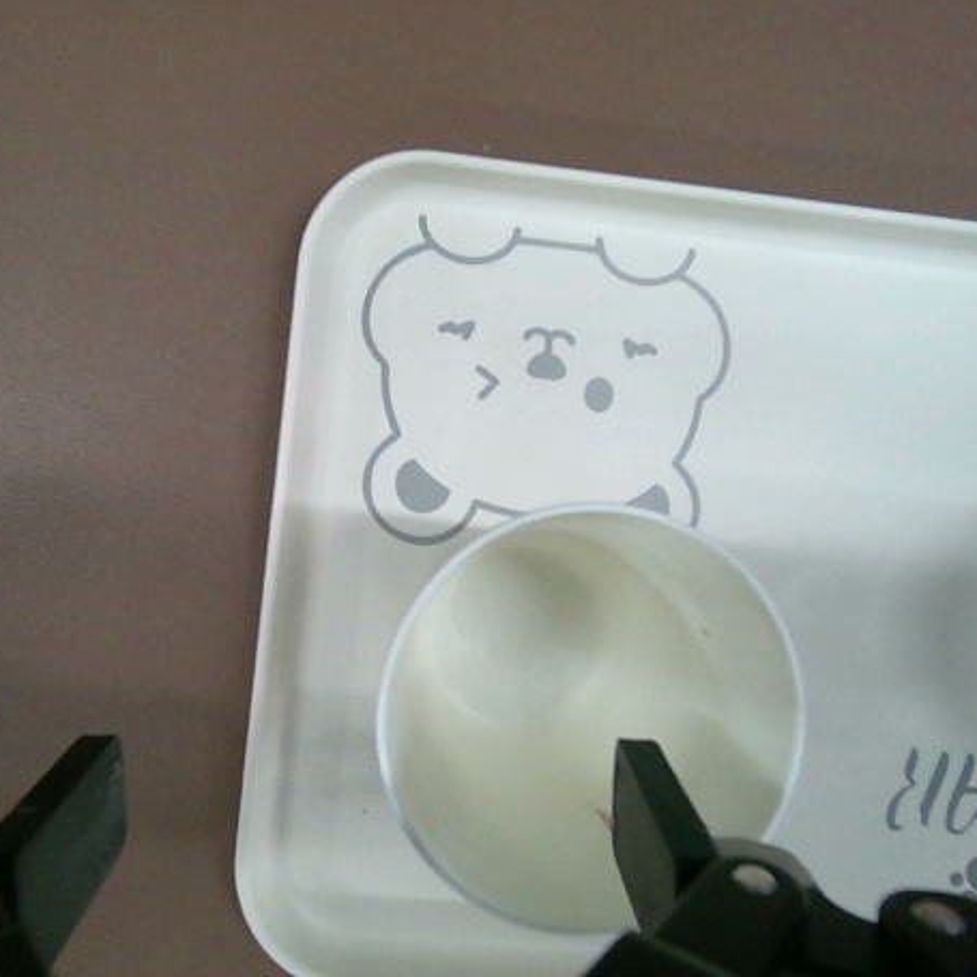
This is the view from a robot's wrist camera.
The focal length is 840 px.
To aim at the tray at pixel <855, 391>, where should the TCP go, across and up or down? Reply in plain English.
The end effector points straight at the tray at pixel <855, 391> after shifting 13.5 centimetres to the right and 7.8 centimetres up.
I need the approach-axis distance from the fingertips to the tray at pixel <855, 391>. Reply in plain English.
The fingertips would come level with the tray at pixel <855, 391> after a forward move of 8.0 centimetres.
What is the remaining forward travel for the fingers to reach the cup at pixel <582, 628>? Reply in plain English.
Counting only the direction the gripper points, the cup at pixel <582, 628> is ahead of the jaw tips by 6.7 centimetres.
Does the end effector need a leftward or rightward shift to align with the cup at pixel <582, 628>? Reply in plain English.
Relative to my fingers, the cup at pixel <582, 628> is on my right.
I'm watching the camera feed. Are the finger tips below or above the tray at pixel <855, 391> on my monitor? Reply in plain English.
In the image, the finger tips are below the tray at pixel <855, 391>.
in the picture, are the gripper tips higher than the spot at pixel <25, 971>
Yes.
